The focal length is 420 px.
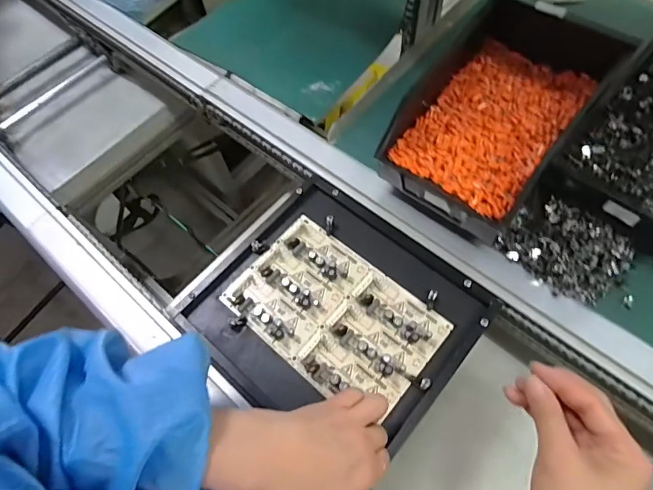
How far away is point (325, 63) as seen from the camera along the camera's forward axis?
0.679 m

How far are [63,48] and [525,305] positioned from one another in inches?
33.95

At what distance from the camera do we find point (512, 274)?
434 mm

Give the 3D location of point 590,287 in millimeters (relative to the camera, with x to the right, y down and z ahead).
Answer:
(262, 43, 413)

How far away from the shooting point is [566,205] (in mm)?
438

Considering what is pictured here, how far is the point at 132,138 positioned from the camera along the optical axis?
712mm

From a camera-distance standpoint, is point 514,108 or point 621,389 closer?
point 621,389

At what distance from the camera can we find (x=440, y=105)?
18.05 inches

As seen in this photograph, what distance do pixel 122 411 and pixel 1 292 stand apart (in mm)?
1275

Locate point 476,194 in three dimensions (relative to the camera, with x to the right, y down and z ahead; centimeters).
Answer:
(15.1, -5.1, 41.8)

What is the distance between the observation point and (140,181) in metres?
1.266

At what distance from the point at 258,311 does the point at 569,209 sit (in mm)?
340

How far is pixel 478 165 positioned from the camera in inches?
17.06

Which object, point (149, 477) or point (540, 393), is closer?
point (149, 477)

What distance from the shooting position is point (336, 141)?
0.533 meters

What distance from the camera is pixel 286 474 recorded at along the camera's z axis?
283 millimetres

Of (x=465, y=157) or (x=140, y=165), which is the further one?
(x=140, y=165)

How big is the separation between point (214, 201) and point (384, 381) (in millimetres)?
986

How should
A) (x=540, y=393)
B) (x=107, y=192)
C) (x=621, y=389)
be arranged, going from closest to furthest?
(x=540, y=393) < (x=621, y=389) < (x=107, y=192)

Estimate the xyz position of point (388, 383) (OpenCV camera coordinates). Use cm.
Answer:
(6.0, 13.3, 40.0)

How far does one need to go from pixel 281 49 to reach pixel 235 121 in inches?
7.18

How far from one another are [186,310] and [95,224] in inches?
17.83

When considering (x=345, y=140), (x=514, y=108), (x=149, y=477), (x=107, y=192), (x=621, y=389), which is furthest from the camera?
(x=107, y=192)
